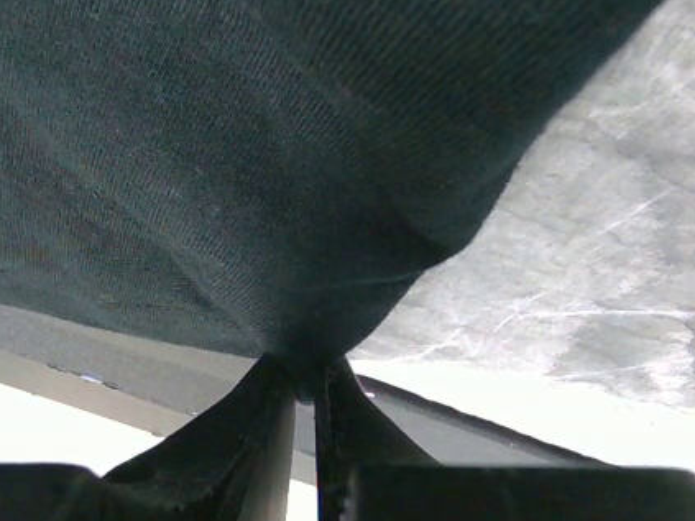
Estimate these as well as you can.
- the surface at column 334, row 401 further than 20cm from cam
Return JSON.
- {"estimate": false}
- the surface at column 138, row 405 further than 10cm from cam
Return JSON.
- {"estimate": true}
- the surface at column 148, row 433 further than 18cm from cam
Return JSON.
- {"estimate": true}
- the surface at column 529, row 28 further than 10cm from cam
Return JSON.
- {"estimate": false}
